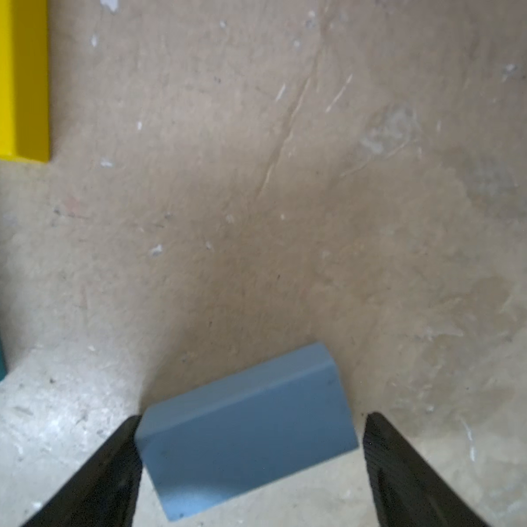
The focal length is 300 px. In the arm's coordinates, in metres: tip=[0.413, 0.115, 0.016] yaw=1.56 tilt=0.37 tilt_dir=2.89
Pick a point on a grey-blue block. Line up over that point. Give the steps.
Grey-blue block: pixel (261, 423)
Going straight down, the gripper lands at: (254, 431)
Error right in the image ≈ 0.002 m
Error up in the image ≈ 0.008 m
Image right, in the arm's axes = (cos(yaw), sin(yaw)) = (cos(1.56), sin(1.56)) = (0.011, 1.000)
Image up, in the arm's axes = (-sin(yaw), cos(yaw)) = (-1.000, 0.011)
Move = error right * image right + error up * image up = 0.002 * (0.011, 1.000) + 0.008 * (-1.000, 0.011) = (-0.008, 0.002) m
New position = tip + move = (0.413, 0.115) + (-0.008, 0.002) = (0.405, 0.117) m
Distance to move = sqrt((-0.008)^2 + 0.002^2) = 0.008 m
Lined up before the move (within 0.02 m)? 0.008 < 0.02, so yes
